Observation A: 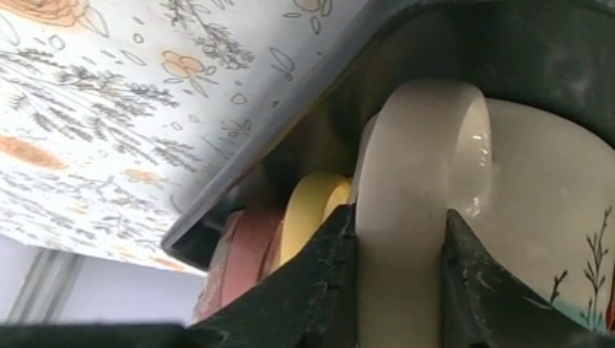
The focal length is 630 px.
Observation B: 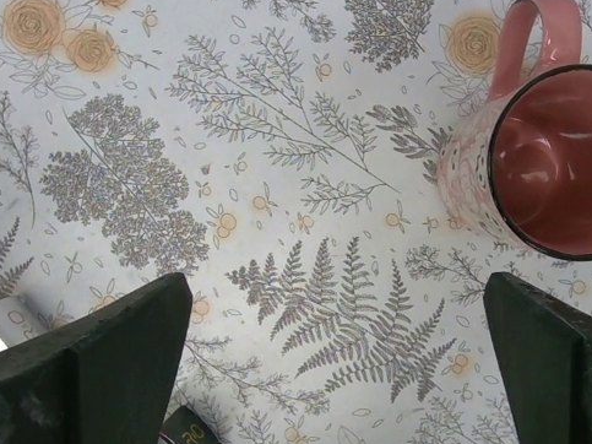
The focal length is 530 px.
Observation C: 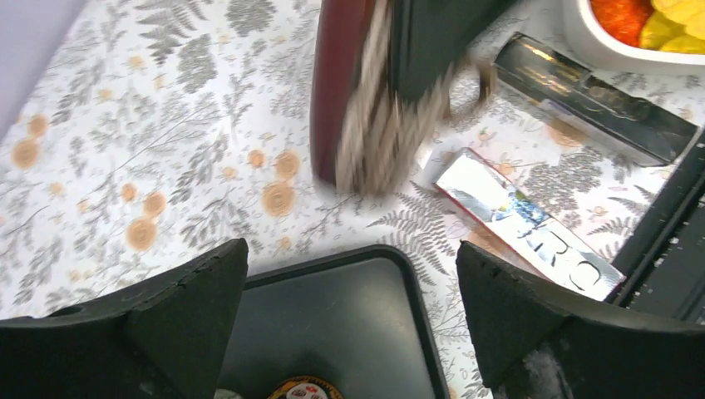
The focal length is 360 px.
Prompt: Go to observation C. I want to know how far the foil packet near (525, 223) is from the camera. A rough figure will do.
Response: 34 cm

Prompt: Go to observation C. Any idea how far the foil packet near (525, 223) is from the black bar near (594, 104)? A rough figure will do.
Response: 13 cm

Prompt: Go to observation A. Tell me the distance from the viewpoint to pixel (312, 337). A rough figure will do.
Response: 7 cm

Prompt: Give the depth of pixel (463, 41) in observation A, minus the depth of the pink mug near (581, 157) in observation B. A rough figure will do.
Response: -16 cm

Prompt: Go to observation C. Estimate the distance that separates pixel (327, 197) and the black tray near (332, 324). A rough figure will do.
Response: 14 cm

